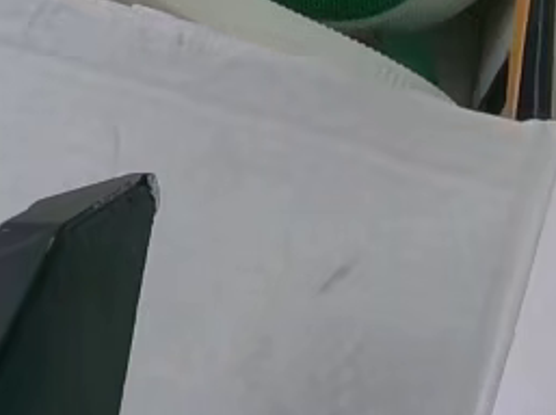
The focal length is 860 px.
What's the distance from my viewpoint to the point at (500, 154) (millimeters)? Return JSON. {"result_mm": 131}
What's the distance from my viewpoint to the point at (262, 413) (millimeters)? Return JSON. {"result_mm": 125}
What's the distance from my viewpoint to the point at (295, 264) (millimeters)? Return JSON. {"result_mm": 131}
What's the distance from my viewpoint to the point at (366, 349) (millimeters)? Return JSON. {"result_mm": 126}
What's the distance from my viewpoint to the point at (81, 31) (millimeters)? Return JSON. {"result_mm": 147}
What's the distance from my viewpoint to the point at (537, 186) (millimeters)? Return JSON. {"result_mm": 129}
